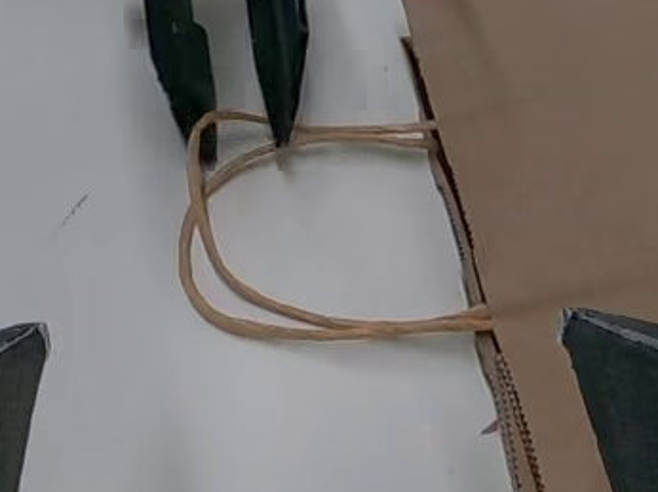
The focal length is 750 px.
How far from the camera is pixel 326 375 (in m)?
0.218

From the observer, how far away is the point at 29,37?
0.908ft

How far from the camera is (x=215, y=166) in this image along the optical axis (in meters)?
0.256

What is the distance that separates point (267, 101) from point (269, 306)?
0.223 feet

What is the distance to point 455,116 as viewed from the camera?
0.257 m

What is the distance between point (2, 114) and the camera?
25.9 centimetres

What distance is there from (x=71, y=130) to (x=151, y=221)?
0.049 metres

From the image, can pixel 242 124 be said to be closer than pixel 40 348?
No

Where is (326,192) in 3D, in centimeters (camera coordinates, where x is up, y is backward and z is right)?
(1.7, -25.1, -0.1)

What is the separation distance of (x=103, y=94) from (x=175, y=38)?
4.0 centimetres

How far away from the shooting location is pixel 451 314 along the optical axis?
230mm

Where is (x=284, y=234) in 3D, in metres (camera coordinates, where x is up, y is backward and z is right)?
(0.004, -0.240, -0.015)

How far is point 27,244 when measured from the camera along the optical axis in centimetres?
23.4

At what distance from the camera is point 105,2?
0.287 meters

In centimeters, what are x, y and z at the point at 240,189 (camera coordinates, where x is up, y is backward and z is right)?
(1.9, -24.9, -3.0)

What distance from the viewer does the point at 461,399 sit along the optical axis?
21.7 centimetres

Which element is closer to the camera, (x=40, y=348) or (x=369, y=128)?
(x=40, y=348)

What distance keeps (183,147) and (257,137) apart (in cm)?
2.6

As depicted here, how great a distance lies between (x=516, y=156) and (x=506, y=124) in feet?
0.042

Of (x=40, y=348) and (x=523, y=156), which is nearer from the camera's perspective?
(x=40, y=348)

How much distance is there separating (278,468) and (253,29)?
0.138 meters
